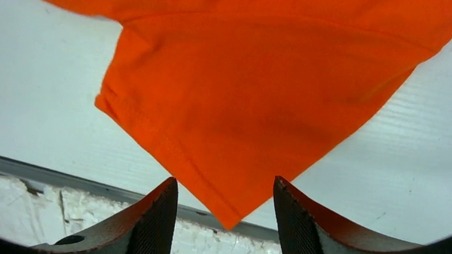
**Question:** Is the gripper pointing at the orange cloth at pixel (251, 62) tightly enough, meaning within 2 in?
**Answer:** yes

